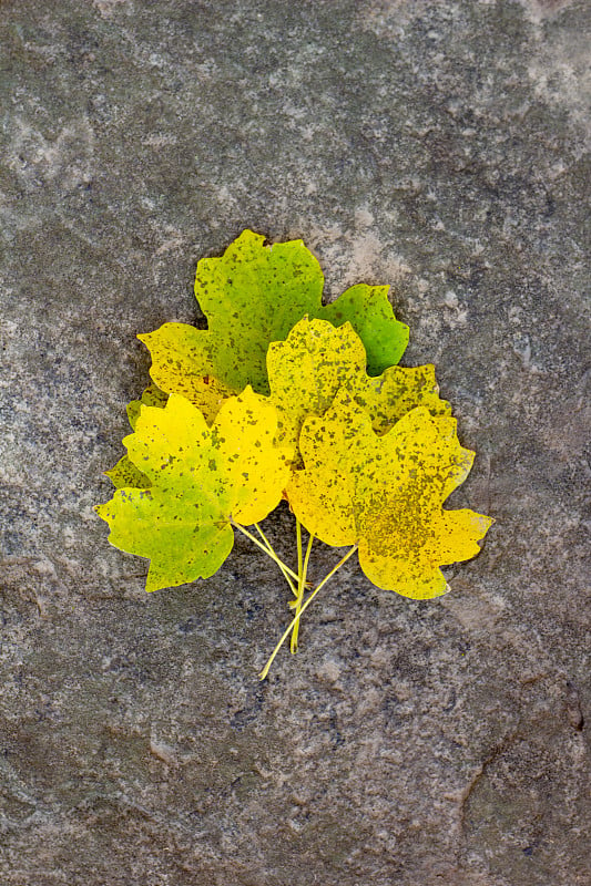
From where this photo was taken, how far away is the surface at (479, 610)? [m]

0.365 m

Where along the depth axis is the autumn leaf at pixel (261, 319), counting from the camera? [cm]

33.9 cm

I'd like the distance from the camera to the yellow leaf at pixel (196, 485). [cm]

32.5 cm

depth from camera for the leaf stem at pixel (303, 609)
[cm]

35.2 cm

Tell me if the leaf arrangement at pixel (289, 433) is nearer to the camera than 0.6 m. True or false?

true

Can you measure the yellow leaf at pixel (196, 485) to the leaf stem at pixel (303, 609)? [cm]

6.2 cm

